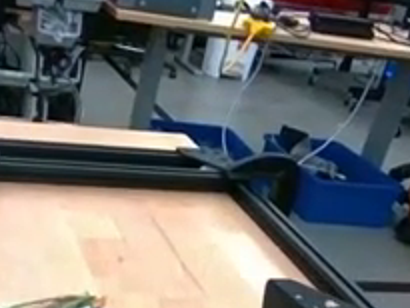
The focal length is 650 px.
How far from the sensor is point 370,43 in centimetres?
272.4

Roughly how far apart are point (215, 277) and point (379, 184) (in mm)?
2405

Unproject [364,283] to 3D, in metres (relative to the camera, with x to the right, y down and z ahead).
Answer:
(0.544, 0.461, 2.463)

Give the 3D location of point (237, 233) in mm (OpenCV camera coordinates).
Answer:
(28, 80, 672)

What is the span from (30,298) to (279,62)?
455.6 centimetres

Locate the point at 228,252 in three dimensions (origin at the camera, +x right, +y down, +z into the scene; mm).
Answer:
(20, 94, 631)

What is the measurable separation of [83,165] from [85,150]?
1.65 inches

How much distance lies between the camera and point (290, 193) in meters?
0.80

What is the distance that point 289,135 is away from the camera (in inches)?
126.66

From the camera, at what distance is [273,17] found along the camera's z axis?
2654 millimetres

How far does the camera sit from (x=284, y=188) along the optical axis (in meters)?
0.80

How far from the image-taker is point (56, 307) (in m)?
0.44

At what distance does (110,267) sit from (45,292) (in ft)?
0.25

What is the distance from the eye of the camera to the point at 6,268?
0.50 metres

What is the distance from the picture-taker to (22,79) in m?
2.19

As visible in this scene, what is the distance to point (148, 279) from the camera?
0.55m
